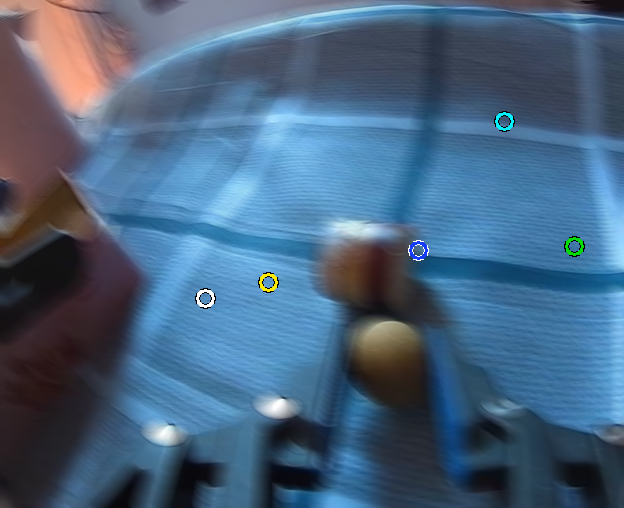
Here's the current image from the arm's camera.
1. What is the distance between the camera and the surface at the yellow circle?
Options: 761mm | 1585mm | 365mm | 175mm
175mm
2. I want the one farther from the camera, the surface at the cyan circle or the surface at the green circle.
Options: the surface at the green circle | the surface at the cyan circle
the surface at the cyan circle
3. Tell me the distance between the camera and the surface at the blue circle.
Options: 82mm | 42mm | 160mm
160mm
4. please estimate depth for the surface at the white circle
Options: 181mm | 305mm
181mm
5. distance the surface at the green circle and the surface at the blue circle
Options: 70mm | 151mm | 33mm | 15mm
70mm
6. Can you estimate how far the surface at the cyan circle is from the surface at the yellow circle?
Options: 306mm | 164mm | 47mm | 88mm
164mm
